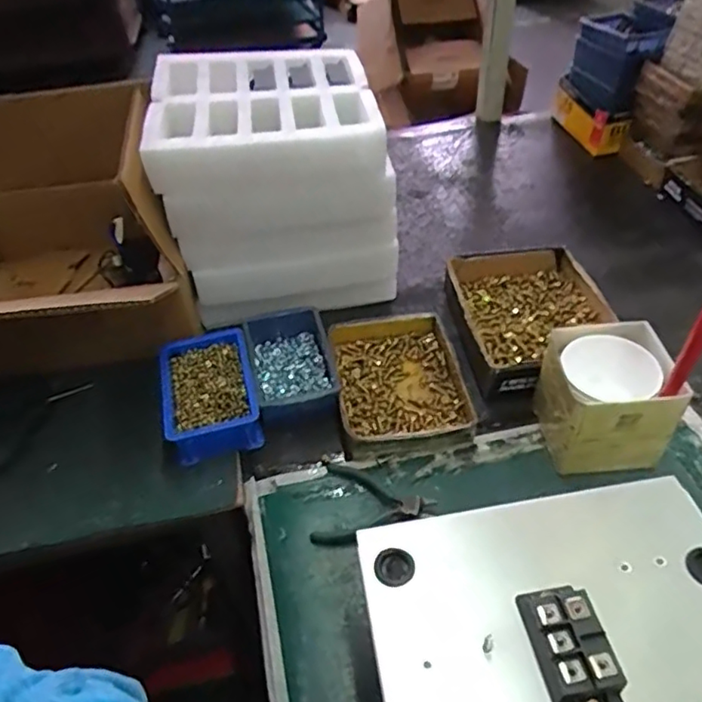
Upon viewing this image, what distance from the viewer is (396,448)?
0.63 metres

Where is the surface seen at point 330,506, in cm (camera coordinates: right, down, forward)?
(-2.1, 15.7, 59.6)

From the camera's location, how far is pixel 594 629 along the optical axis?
1.191ft

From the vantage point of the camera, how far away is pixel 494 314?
0.77 meters

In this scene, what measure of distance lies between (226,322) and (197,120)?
0.814 feet

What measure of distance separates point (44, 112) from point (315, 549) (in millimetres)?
555

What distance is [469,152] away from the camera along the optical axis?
3.790ft

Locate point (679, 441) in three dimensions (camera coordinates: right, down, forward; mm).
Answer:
(352, 97, 633)

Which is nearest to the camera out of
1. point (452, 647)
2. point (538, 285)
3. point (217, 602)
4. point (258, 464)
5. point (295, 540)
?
point (452, 647)

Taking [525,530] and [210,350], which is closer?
[525,530]

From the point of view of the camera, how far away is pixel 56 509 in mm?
606

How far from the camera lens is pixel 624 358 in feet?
2.08

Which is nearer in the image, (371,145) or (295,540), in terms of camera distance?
(295,540)

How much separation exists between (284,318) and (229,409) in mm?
153

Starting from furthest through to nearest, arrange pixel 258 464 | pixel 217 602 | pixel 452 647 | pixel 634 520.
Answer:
pixel 217 602
pixel 258 464
pixel 634 520
pixel 452 647

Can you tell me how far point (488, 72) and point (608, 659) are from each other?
1.11 metres

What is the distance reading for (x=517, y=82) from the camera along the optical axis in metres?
2.00

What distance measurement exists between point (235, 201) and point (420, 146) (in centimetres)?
62.7

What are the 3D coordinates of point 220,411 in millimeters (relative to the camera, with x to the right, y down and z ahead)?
(-143, 66, 652)

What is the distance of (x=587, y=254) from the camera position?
0.90m

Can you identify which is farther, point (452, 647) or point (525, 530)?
point (525, 530)

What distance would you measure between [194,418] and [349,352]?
8.02 inches

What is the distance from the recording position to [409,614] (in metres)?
0.40
